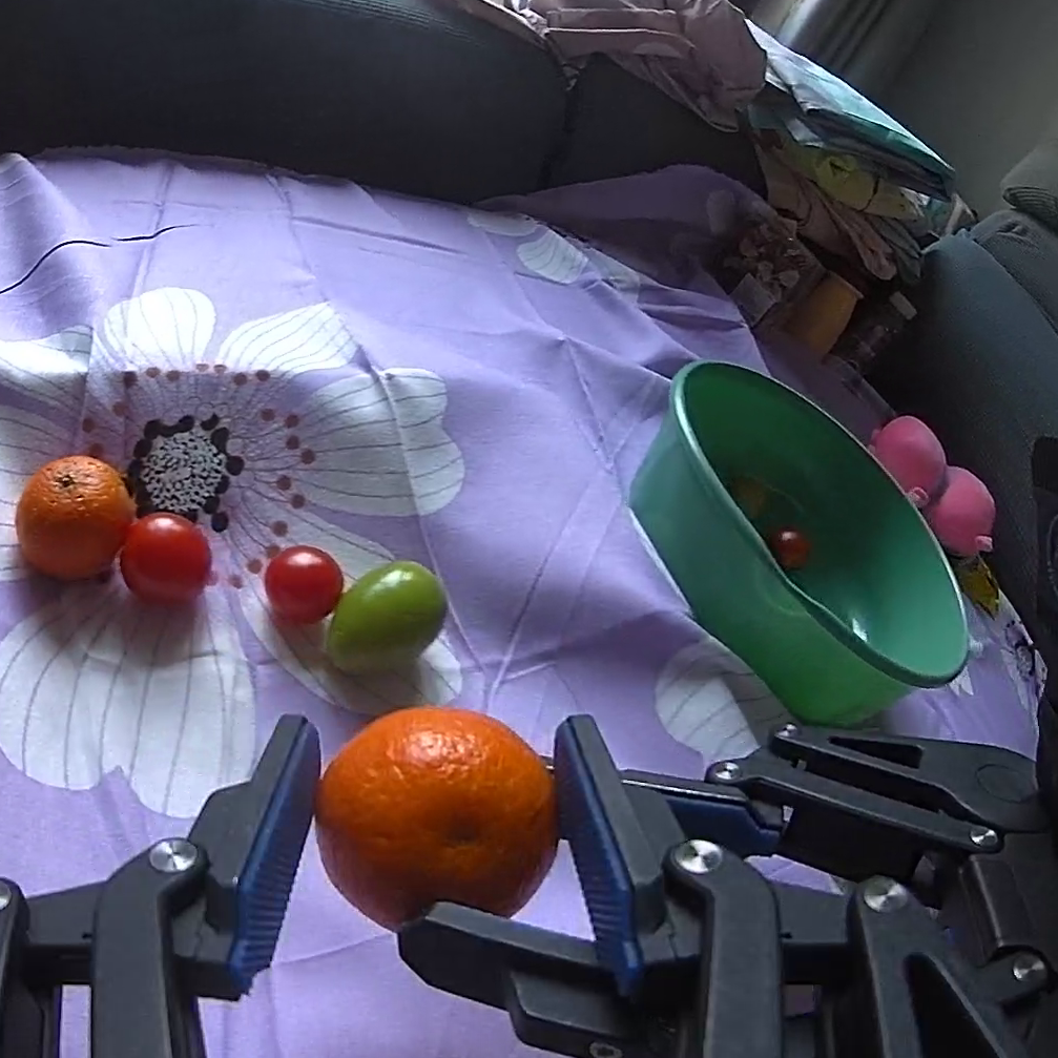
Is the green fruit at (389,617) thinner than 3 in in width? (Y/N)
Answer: Y.
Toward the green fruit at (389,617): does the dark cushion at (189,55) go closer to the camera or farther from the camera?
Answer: Closer.
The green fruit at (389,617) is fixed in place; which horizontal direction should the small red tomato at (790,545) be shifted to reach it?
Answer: Left.
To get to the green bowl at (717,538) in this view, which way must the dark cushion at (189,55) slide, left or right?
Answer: Right.
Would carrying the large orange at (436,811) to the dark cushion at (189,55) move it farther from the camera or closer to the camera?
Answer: Farther.
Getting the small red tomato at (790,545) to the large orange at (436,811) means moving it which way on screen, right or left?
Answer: Left.
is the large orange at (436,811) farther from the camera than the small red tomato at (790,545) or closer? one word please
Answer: Closer.
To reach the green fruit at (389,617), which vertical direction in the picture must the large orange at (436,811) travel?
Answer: Up.
